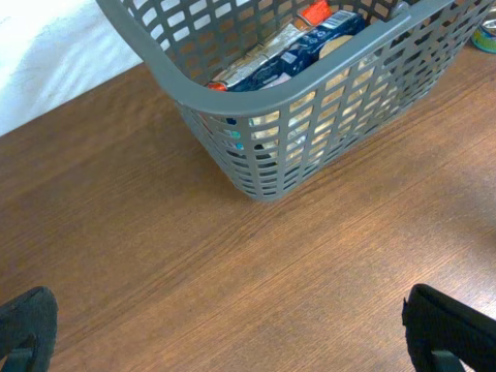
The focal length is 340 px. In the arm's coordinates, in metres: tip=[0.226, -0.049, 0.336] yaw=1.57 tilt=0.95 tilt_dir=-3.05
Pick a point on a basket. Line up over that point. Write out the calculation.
Basket: at (354, 88)
Spot straight below the gripper: (274, 350)
Error right in the picture ≈ 0.087 m
Error up in the picture ≈ 0.208 m
Picture right, in the arm's axes = (cos(yaw), sin(yaw)) = (cos(1.57), sin(1.57)) = (0.001, 1.000)
Picture up, in the arm's axes = (-sin(yaw), cos(yaw)) = (-1.000, 0.001)
Move = error right × picture right + error up × picture up = 0.087 × (0.001, 1.000) + 0.208 × (-1.000, 0.001) = (-0.208, 0.087) m
Target = tip + move = (0.226, -0.049) + (-0.208, 0.087) = (0.018, 0.038) m
Distance to move = √((-0.208)² + 0.087²) = 0.225 m
Lined up already (within 0.02 m)? 0.225 ≥ 0.02, so no
